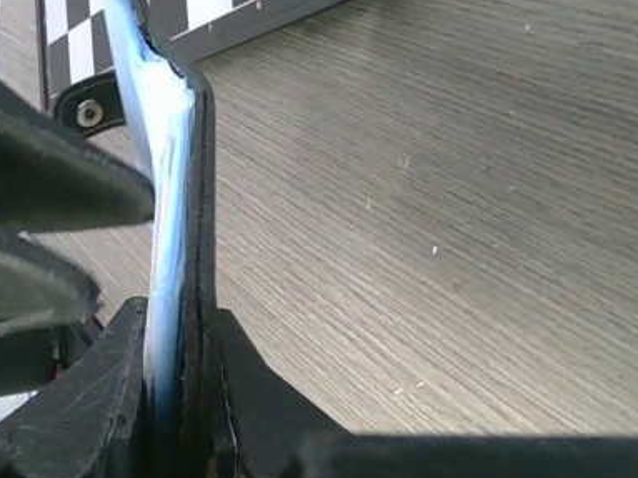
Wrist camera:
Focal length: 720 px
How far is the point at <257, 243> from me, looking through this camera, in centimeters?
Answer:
33.8 centimetres.
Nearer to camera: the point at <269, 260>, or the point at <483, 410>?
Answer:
The point at <483, 410>.
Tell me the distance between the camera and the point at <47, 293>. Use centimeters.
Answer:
16.6 centimetres.
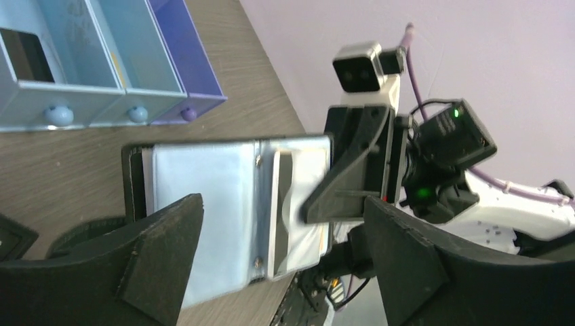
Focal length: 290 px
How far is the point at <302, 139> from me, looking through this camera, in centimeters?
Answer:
21.3 centimetres.
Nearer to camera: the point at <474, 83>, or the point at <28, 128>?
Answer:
The point at <28, 128>.
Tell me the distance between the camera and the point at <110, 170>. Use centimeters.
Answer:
30.0 centimetres.
